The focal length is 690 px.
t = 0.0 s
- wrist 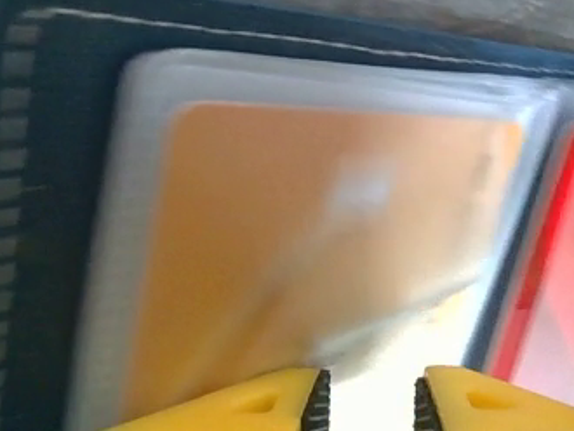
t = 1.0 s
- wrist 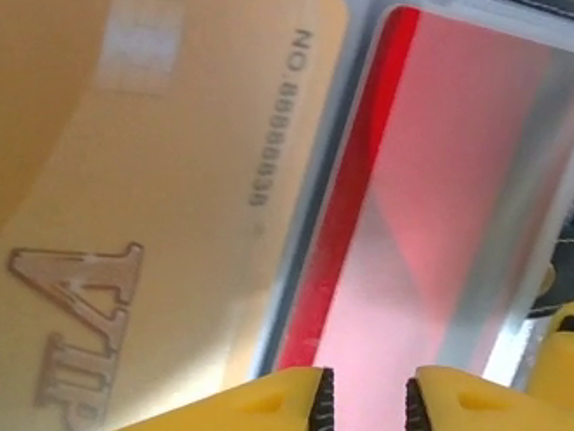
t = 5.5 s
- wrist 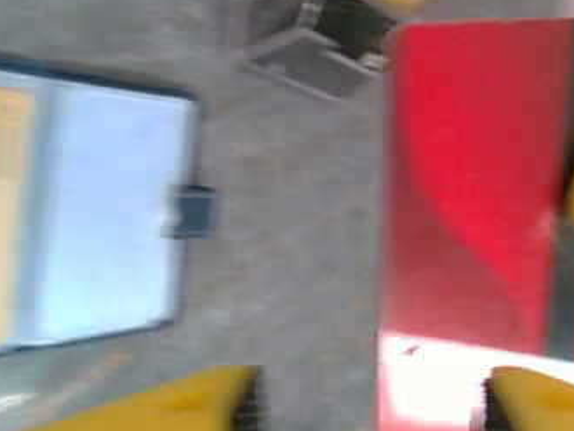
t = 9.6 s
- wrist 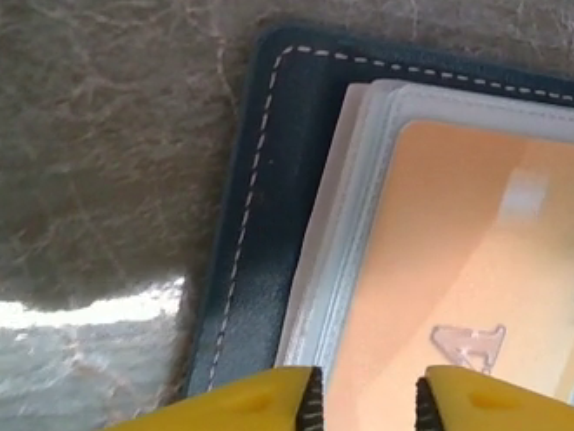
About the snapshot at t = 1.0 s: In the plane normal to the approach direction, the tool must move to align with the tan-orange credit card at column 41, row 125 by 34 mm to the left and 43 mm up.
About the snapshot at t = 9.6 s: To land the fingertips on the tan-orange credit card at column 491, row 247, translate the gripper 20 mm to the right, 6 mm up and 27 mm forward.
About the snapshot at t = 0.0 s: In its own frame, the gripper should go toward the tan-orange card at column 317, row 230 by 7 mm to the left and 23 mm up.
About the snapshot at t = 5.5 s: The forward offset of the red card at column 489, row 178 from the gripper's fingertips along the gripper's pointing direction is 30 mm.
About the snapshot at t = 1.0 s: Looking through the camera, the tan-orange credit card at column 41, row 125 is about 70 mm away.
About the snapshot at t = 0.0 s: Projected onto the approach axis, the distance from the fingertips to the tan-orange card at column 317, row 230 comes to 6 mm.
